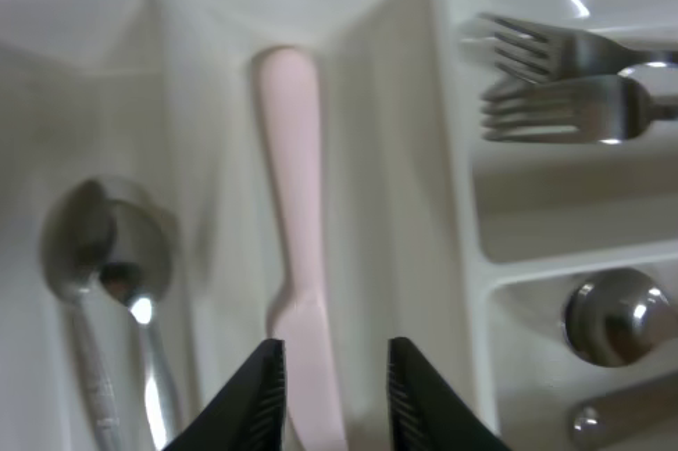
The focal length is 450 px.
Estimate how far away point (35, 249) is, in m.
0.17
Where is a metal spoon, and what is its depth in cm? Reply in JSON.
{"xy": [78, 233], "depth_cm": 17.1}
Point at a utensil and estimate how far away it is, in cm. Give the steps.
Pixel: (591, 110)
Endpoints: (632, 81), (632, 138)
Span in pixels = 138 - 81 = 57 px
Real span ≈ 2.4 cm
Distance = focal length × real span / span in pixels = 450 × 2.4 / 57 = 18.9 cm
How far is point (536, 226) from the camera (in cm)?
17.8
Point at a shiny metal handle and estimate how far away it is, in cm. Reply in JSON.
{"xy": [614, 415], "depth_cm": 18.7}
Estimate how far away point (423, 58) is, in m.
0.15
